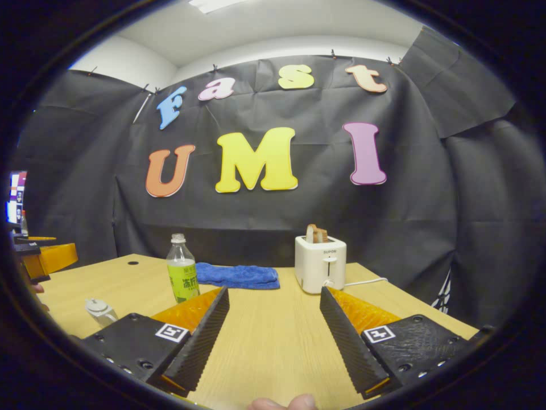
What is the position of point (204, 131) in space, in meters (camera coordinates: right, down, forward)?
(-0.365, -0.444, 0.851)

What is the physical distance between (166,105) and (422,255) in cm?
178.1

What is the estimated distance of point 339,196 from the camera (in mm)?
650

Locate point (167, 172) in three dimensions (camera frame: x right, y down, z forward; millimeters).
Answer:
(-558, -195, 839)

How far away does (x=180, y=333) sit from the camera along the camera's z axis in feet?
0.195

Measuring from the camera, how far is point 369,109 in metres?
0.650

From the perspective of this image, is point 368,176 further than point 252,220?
No

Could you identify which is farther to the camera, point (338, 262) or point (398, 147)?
point (398, 147)

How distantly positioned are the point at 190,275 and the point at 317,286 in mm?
319

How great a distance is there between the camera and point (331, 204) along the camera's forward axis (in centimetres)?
65.7

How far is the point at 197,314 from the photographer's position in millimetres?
90

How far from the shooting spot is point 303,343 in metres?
0.231

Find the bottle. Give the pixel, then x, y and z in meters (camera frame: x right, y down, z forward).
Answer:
(181, 276), at (-0.179, 0.156, 0.298)

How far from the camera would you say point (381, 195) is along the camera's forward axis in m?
0.602

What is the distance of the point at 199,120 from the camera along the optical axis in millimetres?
876

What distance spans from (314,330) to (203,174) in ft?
2.593

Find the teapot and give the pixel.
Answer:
[100, 311]

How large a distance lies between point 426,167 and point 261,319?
2.744ft

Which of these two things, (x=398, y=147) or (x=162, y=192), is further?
(x=162, y=192)
